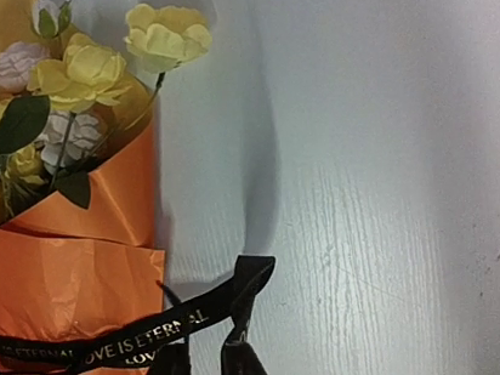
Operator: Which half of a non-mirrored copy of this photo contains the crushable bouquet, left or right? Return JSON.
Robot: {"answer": "left"}
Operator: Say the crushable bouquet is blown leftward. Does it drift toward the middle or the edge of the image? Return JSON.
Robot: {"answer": "the edge"}
